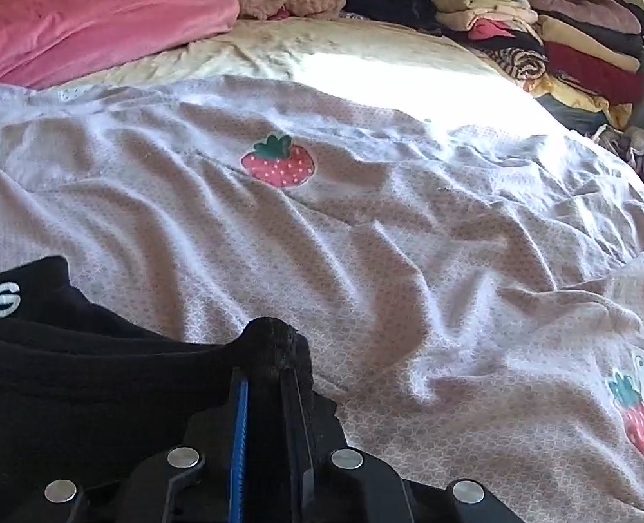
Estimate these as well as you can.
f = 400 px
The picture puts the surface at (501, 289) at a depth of twenty-two centimetres.
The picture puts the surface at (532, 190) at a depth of thirty-one centimetres.
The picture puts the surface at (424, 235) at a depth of twenty-five centimetres.
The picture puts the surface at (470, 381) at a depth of fifteen centimetres.
